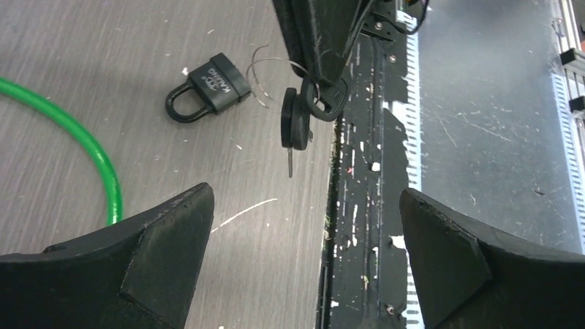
[INFO] tool tip to the matt black padlock at (216, 80) along axis: 20.0 centimetres
[INFO] forward reach from fingertips to the hose: 14.2 centimetres
[INFO] lateral correction for the hose: left
